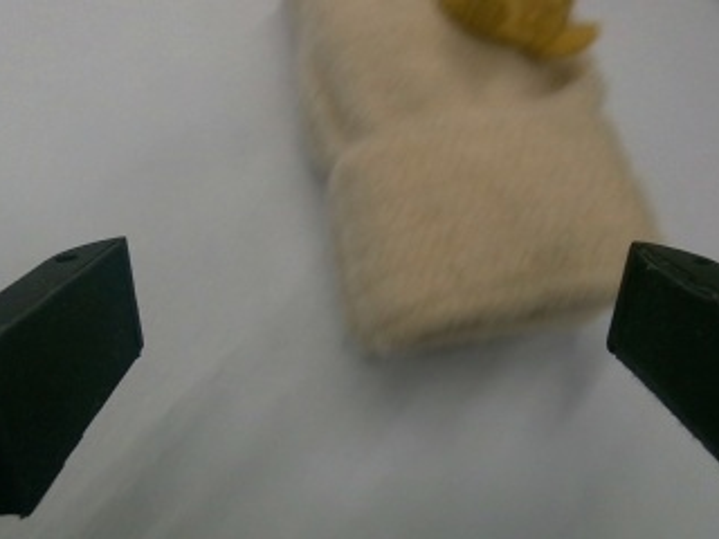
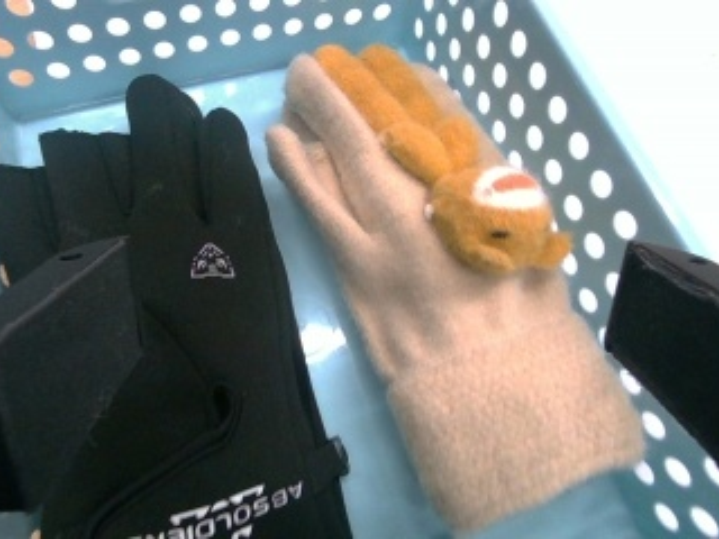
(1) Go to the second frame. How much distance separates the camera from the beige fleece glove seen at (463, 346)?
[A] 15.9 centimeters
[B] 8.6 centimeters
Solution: A
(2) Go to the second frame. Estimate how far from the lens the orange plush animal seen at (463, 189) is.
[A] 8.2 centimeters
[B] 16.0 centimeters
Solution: B
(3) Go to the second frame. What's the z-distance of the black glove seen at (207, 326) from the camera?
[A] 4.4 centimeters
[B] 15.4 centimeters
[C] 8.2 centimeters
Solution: B
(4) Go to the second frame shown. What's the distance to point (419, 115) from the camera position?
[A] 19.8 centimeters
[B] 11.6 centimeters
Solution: A
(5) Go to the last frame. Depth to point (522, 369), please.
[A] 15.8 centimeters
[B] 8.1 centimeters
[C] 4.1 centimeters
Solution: A
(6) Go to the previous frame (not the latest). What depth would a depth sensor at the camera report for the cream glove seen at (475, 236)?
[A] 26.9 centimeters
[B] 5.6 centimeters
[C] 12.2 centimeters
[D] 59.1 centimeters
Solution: C
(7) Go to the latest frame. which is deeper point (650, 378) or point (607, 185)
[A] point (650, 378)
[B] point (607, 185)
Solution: B
